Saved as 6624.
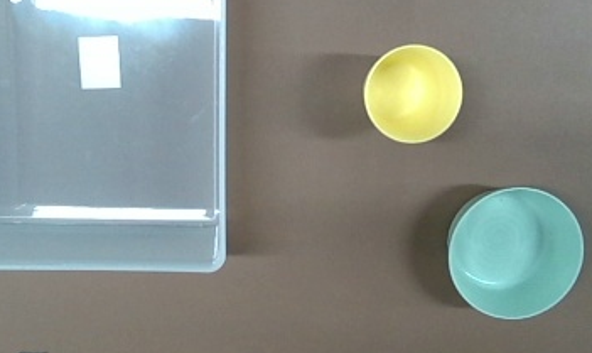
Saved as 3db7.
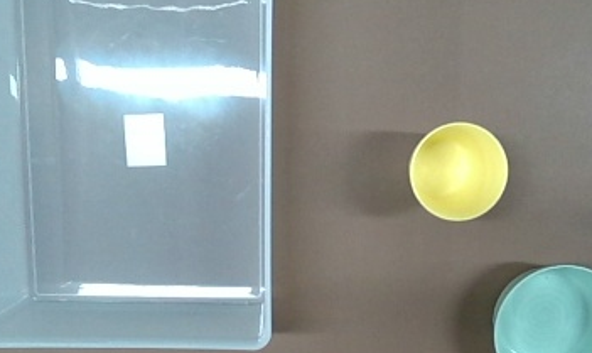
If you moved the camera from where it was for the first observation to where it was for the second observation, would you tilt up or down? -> Up
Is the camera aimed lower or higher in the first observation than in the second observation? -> Lower
